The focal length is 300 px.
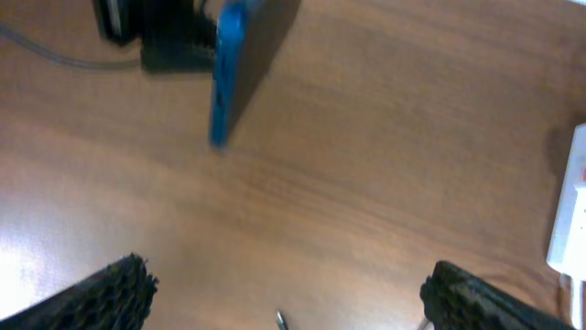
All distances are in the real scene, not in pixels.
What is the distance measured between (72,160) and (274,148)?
0.857 feet

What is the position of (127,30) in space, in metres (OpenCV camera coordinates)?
(-0.102, -0.084, 0.185)

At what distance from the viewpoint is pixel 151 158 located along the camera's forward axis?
1.268 feet

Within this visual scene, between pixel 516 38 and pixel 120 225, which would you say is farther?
pixel 516 38

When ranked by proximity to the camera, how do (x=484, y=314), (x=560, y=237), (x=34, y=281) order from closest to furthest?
(x=484, y=314) → (x=34, y=281) → (x=560, y=237)

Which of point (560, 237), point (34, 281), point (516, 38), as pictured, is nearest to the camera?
point (34, 281)

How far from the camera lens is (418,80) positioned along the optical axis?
16.60 inches

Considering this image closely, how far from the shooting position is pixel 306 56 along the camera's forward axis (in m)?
0.419

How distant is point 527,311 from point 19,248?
1.617 ft

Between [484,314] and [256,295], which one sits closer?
[484,314]

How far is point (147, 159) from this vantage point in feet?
1.266

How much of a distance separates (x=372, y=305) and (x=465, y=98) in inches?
12.31

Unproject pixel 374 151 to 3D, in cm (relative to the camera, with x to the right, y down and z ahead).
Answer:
(11.4, -1.7, 40.3)

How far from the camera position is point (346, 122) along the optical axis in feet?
1.335

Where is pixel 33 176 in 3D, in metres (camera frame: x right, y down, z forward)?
(-0.329, 0.016, 0.376)

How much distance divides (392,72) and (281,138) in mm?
185

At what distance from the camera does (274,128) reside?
0.401 meters

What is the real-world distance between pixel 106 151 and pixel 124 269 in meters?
0.362

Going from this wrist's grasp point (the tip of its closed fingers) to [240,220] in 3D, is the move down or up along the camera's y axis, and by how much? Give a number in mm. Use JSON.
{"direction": "down", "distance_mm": 37}

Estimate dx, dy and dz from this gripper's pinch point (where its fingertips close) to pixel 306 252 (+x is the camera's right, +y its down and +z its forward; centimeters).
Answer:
(2.0, 7.8, 28.4)

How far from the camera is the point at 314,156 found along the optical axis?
0.398 meters

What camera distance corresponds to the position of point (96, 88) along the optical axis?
39.7 centimetres

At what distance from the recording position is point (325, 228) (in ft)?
1.261

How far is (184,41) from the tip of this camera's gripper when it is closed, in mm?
166

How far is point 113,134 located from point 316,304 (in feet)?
1.124

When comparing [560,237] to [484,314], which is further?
[560,237]

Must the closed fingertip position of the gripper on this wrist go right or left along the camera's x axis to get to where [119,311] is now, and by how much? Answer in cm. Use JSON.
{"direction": "left", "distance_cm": 4.7}
